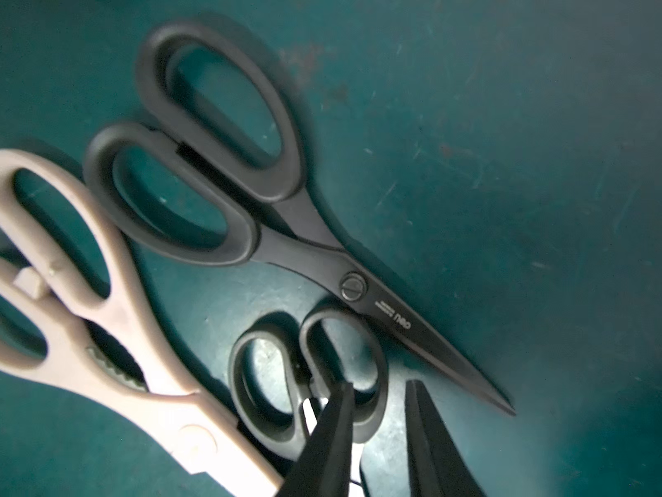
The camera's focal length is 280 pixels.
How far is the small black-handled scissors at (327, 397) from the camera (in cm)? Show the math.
Physical span ≈ 6.3 cm
Edges: (229, 372), (384, 412)
Span in pixels = √((384 - 229)² + (412 - 372)²) = 160 px
Depth = focal length × physical span / span in pixels = 280 × 6.3 / 160 = 11.0 cm
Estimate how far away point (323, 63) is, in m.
0.102
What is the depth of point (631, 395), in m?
0.106
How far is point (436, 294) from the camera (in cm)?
10.8
